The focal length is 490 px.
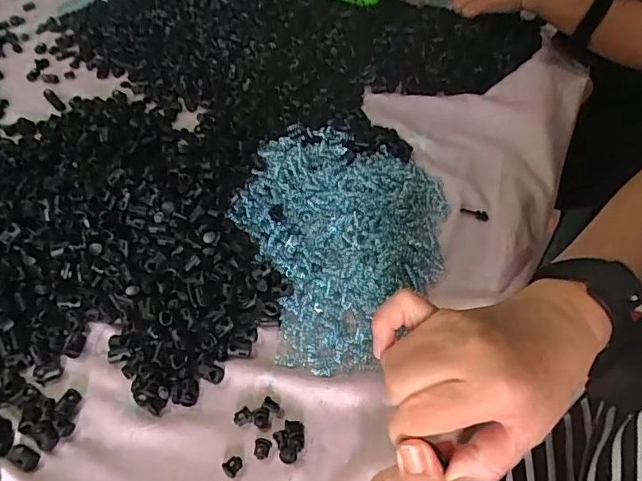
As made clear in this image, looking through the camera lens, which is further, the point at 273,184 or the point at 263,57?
the point at 263,57

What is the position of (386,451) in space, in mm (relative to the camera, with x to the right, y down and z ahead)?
(49, 157, 366)

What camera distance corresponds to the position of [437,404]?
26.2cm

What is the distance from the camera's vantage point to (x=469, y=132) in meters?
0.615

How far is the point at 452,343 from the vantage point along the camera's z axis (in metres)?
0.273

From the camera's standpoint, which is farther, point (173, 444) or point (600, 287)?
point (173, 444)

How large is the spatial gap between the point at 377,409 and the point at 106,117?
0.453 meters

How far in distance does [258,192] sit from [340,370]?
20.3cm

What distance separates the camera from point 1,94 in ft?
2.134

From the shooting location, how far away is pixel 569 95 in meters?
0.624

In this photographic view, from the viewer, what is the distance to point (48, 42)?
73.5 cm

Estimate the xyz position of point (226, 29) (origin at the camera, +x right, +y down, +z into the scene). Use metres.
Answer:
(-0.126, -0.280, 0.652)

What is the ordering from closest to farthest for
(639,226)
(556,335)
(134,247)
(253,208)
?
(556,335) < (639,226) < (134,247) < (253,208)

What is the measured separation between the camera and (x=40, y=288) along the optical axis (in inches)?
17.26

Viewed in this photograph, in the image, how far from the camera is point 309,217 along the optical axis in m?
0.510

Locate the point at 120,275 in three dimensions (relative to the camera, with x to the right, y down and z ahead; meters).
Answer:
(-0.178, 0.031, 0.434)

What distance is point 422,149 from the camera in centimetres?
59.4

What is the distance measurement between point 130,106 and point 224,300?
0.339 metres

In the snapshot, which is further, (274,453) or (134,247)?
(134,247)

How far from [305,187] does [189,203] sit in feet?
0.443

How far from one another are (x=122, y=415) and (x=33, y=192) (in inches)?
8.71

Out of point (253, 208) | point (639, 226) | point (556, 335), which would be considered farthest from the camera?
point (253, 208)

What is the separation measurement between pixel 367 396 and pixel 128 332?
0.205m
